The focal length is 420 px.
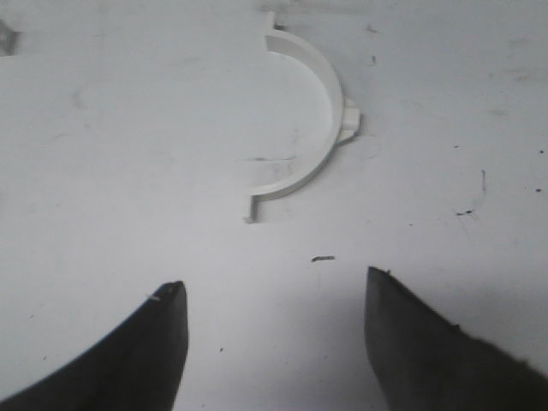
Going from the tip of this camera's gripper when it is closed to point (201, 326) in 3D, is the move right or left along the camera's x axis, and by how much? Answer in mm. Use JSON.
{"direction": "left", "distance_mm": 50}

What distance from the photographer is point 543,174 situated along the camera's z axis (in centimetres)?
29.0

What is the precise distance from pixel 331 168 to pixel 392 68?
8.9 centimetres

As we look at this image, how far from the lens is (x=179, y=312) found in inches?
4.13

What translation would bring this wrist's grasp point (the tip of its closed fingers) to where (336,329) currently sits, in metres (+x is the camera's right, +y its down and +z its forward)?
(0.040, 0.055, 0.160)

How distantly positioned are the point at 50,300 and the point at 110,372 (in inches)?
10.18

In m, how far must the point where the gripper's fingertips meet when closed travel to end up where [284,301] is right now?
0.171

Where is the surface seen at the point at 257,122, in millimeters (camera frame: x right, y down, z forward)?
(-11, -55, 315)

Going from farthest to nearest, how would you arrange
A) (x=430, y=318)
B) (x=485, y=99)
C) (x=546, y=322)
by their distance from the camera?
(x=485, y=99) > (x=546, y=322) > (x=430, y=318)

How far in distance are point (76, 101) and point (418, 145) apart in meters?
0.259

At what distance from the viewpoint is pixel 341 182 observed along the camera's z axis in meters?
0.299

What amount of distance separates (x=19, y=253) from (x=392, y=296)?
0.962 ft

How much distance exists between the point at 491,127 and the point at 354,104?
0.315 feet

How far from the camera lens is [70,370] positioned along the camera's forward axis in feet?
0.243

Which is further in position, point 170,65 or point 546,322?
point 170,65

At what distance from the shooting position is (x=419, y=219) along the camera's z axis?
0.289m

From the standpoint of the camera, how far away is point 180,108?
0.322 meters

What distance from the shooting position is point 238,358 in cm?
27.7

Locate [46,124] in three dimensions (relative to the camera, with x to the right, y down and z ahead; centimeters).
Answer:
(-17.2, -5.4, 32.6)

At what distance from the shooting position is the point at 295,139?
1.014ft

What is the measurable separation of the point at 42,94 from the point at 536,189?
14.47 inches

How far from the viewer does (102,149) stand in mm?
318

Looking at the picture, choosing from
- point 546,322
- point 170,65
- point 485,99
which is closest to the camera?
point 546,322

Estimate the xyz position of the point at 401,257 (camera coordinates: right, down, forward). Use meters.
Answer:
(0.087, 0.041, 0.284)

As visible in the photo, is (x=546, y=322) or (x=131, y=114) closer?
(x=546, y=322)

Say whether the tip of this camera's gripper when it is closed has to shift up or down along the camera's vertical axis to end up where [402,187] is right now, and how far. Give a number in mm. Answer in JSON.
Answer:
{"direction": "up", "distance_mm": 37}

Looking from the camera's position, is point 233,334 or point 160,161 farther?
point 160,161
